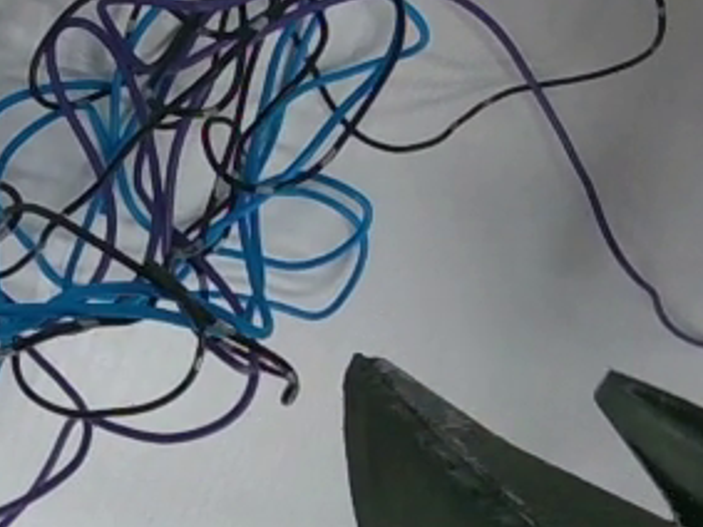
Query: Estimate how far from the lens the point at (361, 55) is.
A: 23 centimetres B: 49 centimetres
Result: A
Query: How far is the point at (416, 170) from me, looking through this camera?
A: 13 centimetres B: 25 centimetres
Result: B
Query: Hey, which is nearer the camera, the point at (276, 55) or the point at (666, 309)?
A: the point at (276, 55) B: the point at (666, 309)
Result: A
